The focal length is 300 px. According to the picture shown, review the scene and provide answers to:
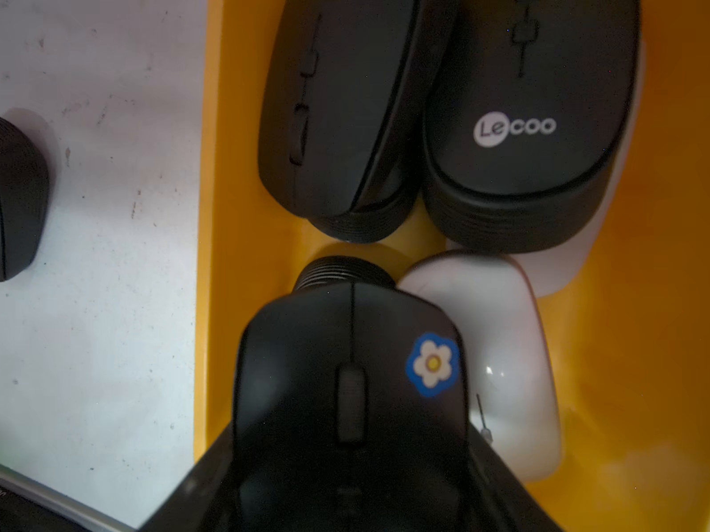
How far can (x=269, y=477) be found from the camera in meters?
0.076

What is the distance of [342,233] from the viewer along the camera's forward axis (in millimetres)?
138

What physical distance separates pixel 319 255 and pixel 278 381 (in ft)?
0.296

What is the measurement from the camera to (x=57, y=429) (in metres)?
0.220

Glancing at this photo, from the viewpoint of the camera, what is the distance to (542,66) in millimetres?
86

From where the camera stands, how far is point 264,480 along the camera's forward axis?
7.6 centimetres

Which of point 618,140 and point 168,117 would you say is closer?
point 618,140

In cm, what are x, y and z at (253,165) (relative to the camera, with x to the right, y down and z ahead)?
(-4.1, -3.8, 12.0)

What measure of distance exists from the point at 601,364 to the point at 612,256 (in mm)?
42

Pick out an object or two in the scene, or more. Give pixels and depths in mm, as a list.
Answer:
- black mouse [312, 368]: 76 mm

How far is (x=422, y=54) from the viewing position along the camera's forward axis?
91 mm

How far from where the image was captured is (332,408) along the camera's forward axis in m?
0.076

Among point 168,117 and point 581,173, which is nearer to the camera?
point 581,173

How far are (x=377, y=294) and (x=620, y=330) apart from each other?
0.106m

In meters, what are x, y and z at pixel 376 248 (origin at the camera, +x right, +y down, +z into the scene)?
(0.011, -0.009, 0.156)

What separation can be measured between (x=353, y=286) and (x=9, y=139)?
24.0 cm

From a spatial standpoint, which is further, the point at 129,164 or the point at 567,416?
the point at 129,164

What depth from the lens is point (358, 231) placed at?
5.26 inches
